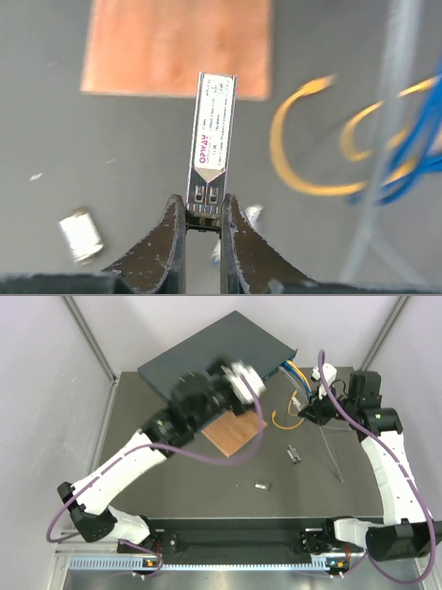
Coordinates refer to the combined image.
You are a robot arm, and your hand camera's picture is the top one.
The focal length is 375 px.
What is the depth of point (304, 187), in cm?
42.8
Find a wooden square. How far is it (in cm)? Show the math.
Position in the image: (178, 12)
Edge pixels: (92, 4), (271, 10)
Apparent span = √((271 − 92)² + (10 − 4)²) = 179 px
True span ≈ 22.6 cm
Depth = focal length × true span ÷ apparent span = 375 × 22.6 ÷ 179 = 47.3 cm
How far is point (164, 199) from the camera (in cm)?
43.0
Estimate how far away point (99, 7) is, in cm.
46.8
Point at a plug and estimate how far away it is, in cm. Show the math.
Position in the image: (211, 135)
Edge pixels: (191, 149), (228, 153)
Apparent span = √((228 − 191)² + (153 − 149)²) = 37 px
True span ≈ 1.3 cm
Depth = focal length × true span ÷ apparent span = 375 × 1.3 ÷ 37 = 13.2 cm
